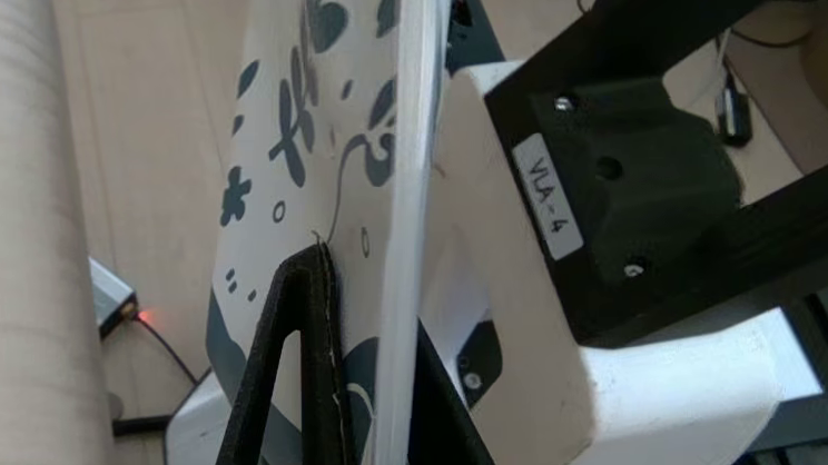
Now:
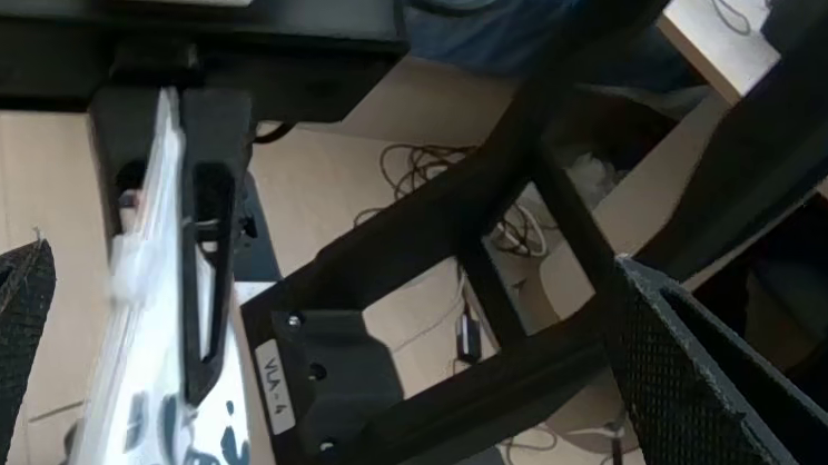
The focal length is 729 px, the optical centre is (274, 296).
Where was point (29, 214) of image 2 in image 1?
[218, 52]
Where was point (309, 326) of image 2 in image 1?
[588, 108]
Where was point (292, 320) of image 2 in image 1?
[561, 104]
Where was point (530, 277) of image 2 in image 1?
[818, 29]
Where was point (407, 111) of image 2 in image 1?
out of view
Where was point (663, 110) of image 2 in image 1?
out of view
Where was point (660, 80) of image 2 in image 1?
out of view
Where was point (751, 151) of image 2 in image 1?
out of view
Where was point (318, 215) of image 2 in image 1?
out of view
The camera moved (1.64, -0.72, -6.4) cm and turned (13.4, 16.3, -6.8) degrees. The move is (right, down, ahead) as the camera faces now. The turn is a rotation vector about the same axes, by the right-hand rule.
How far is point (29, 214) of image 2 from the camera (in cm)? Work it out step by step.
Same point in image 1: (218, 52)
Lens distortion: small
With the camera's turn undone = (218, 52) rotated by (-13.4, -16.3, 6.8) degrees = (27, 206)
Disparity in y = 206 - 214 = -8 px, too small to triangulate
Depth by eye ≈ 138.8 cm
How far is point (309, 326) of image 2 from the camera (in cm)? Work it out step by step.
Same point in image 1: (588, 108)
Lens distortion: small
With the camera's turn undone = (588, 108) rotated by (-13.4, -16.3, 6.8) degrees = (366, 313)
Disparity in x = 366 - 309 = 57 px
Pixels from centre = 366 - 274 = 92 px
Depth = (focal length × move right - pixels from centre × move ahead) / disparity = (729 × 1.64 - 92 × (-6.4)) / 57 = (1195.56 - (-588.8)) / 57 = 1784.36 / 57 = 31.3 cm
